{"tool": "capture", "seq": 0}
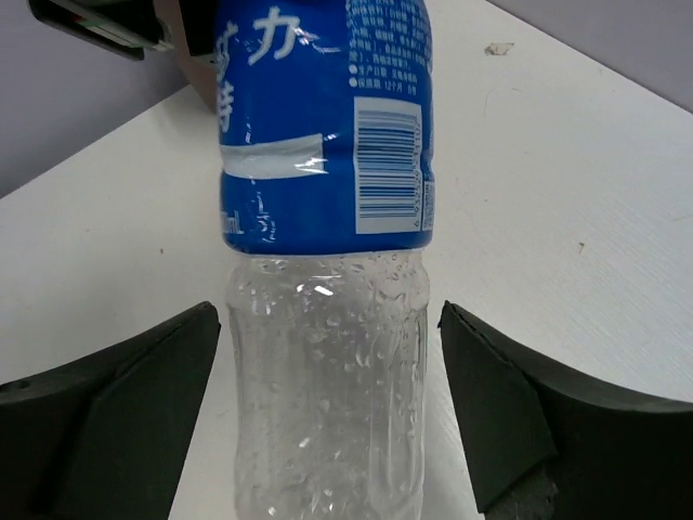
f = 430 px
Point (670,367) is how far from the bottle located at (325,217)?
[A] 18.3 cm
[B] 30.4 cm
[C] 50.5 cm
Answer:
[B] 30.4 cm
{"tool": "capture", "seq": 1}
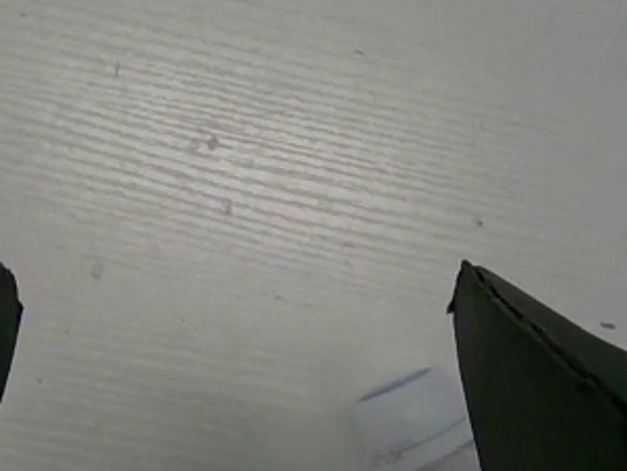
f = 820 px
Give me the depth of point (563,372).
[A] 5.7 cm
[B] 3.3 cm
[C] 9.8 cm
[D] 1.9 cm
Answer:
[C] 9.8 cm
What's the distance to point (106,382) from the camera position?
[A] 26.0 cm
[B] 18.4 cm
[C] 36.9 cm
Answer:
[A] 26.0 cm
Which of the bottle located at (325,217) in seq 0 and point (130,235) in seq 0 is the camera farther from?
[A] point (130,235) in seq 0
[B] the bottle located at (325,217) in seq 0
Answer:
[A] point (130,235) in seq 0
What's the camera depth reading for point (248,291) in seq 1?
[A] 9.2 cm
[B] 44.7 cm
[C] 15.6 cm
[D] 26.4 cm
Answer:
[D] 26.4 cm
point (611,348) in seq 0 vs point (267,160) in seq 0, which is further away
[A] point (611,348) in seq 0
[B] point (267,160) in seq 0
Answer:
[A] point (611,348) in seq 0
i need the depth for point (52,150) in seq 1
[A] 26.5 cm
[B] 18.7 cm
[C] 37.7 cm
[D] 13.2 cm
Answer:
[A] 26.5 cm
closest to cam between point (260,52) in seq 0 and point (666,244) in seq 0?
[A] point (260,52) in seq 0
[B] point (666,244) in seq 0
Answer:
[A] point (260,52) in seq 0
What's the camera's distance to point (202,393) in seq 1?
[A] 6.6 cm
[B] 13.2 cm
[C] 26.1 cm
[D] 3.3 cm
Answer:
[C] 26.1 cm
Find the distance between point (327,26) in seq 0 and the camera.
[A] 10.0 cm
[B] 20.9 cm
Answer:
[A] 10.0 cm
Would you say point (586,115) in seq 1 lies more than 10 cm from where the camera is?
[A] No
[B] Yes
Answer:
[B] Yes
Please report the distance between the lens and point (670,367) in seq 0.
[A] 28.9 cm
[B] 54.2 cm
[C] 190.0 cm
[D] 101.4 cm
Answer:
[A] 28.9 cm
